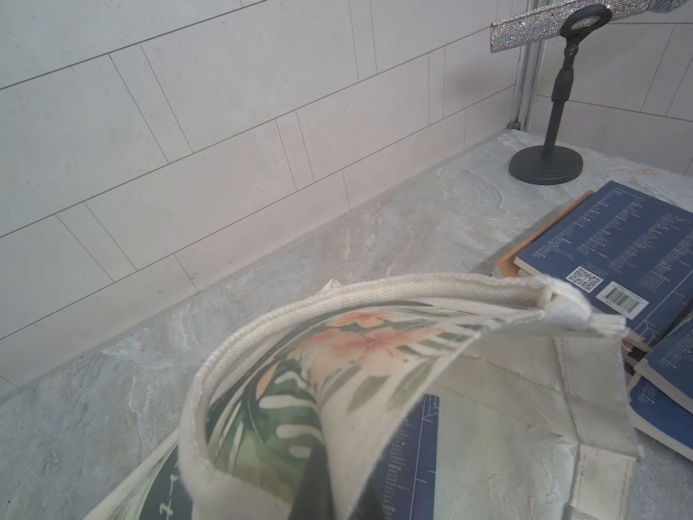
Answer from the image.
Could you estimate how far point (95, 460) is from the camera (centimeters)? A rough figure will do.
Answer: 36cm
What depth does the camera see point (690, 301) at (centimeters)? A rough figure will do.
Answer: 33cm
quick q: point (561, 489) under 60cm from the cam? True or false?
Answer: True
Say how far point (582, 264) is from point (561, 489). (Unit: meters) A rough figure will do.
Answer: 0.23m
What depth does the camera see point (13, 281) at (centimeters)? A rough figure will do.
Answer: 42cm
